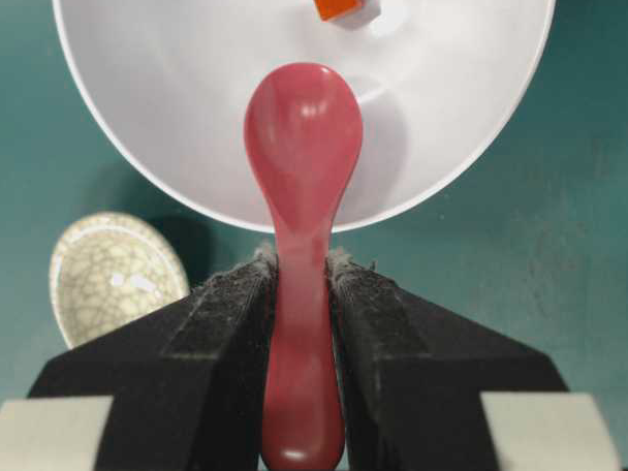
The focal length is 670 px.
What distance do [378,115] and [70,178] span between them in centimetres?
14.6

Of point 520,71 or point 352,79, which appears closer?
point 520,71

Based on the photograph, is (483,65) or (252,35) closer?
(483,65)

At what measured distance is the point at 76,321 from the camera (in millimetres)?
302

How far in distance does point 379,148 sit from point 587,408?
0.569 ft

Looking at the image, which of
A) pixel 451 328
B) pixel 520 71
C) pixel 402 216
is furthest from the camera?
pixel 402 216

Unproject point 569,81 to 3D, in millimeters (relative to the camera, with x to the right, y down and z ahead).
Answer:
(99, -60, 262)

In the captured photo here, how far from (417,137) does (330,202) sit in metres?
0.075

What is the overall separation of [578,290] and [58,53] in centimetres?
24.5

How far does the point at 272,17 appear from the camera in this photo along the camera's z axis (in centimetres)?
26.0

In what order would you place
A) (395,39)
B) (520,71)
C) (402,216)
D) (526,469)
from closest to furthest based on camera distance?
1. (526,469)
2. (520,71)
3. (395,39)
4. (402,216)

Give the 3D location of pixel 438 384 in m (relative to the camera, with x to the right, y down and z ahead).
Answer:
(0.015, 0.018, 0.082)

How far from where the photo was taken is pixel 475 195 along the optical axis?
0.278 metres

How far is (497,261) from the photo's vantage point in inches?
11.14

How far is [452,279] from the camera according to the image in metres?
0.288

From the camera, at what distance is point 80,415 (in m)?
0.076

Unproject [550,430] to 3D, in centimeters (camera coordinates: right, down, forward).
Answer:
(2.6, 2.2, 7.4)

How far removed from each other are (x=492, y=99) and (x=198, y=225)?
14.4 cm

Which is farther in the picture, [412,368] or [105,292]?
[105,292]

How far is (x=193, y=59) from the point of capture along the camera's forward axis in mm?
253

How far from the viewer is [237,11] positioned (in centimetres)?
25.8

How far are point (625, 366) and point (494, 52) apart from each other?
152 millimetres

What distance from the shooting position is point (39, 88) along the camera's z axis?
11.73 inches
